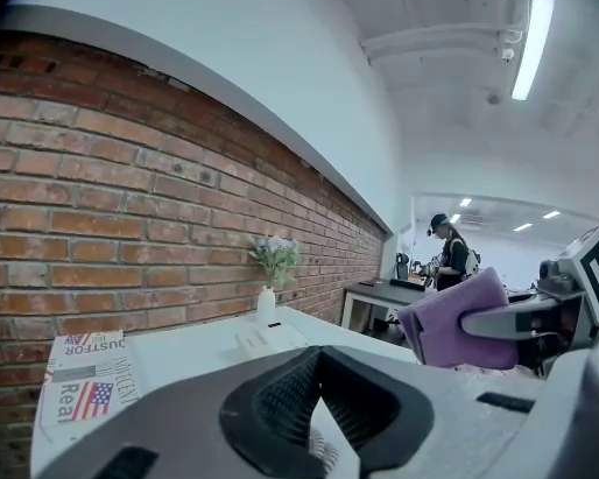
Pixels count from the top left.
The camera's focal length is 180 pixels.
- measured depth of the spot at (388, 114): 67.3 inches.
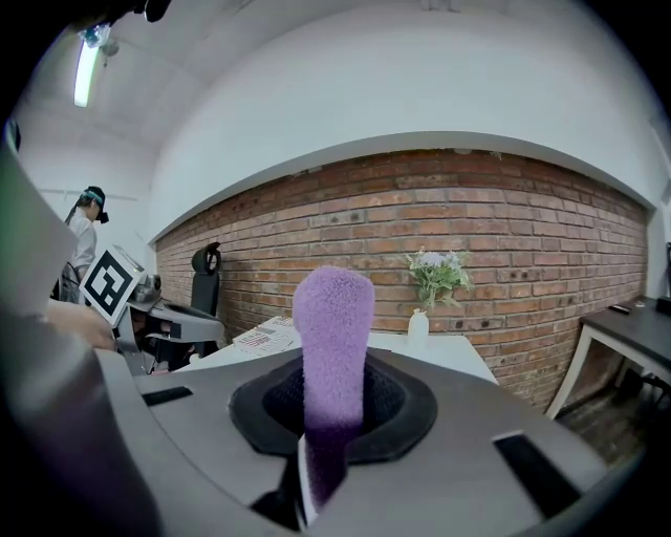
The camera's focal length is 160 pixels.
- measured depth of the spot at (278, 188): 28.0 inches.
